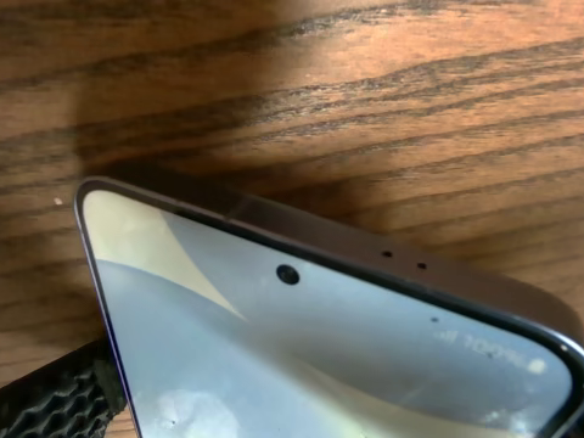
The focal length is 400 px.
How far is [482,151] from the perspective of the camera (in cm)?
8.3

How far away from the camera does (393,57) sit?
6.9 centimetres

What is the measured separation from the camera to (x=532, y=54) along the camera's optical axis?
0.073 m

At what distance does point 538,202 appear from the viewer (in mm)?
95

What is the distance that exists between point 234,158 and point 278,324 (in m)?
0.032

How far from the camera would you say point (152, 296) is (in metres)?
0.074

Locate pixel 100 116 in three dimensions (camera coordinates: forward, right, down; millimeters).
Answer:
(67, -32, -17)

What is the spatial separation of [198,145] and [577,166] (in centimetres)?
8.7

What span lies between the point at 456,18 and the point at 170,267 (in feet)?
0.217

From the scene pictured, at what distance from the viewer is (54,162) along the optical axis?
2.78 inches

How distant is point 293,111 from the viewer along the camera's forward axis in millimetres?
72

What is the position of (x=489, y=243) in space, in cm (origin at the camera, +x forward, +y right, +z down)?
(9.9, 5.1, 0.6)

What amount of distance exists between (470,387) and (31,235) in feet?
0.278

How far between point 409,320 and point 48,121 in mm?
67

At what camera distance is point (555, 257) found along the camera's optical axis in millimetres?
107

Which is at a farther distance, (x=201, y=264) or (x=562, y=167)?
(x=562, y=167)

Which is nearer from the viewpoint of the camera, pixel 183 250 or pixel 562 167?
pixel 183 250

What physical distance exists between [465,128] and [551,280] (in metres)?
0.065

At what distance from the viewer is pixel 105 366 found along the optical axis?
0.085m

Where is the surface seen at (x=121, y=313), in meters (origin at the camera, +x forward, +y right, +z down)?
(0.078, -0.033, 0.018)
